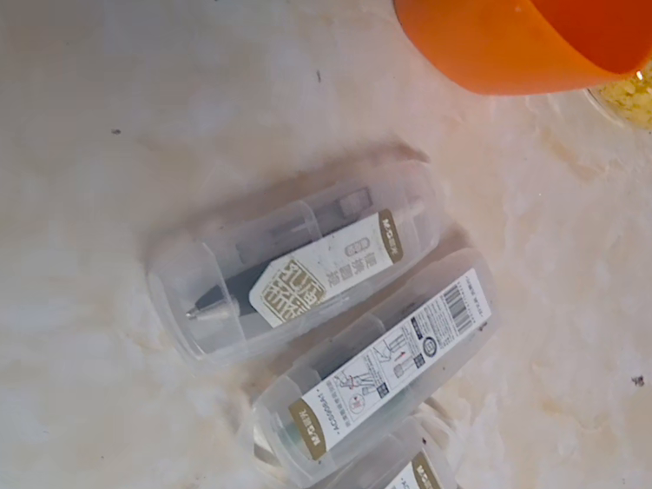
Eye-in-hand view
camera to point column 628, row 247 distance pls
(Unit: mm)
Approx. 362 mm.
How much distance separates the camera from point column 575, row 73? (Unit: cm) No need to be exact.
Approx. 24 cm.
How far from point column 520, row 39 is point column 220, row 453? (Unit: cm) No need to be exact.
Approx. 19 cm.
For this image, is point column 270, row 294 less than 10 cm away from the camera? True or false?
False.
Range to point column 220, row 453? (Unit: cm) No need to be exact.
Approx. 22 cm.
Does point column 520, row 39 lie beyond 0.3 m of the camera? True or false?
False.
